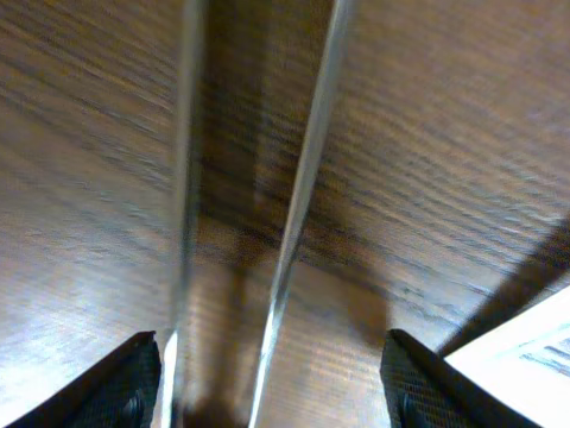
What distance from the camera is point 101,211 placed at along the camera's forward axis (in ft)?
0.33

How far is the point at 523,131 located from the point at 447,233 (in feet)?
0.09

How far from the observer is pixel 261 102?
0.09 meters

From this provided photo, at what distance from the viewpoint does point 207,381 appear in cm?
11.1

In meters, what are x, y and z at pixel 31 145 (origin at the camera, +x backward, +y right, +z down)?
(-0.097, -0.066, -0.018)

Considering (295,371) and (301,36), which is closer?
(301,36)

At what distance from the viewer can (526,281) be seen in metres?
0.10

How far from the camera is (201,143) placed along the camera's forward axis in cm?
9.4

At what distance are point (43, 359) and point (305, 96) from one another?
10.9 cm

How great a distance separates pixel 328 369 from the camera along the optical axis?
107 millimetres

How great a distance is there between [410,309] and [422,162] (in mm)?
38

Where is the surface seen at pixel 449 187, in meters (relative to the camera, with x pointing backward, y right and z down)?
(-0.092, 0.039, -0.006)

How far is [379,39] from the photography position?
8.5 cm

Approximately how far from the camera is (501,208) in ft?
0.30

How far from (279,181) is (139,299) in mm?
52

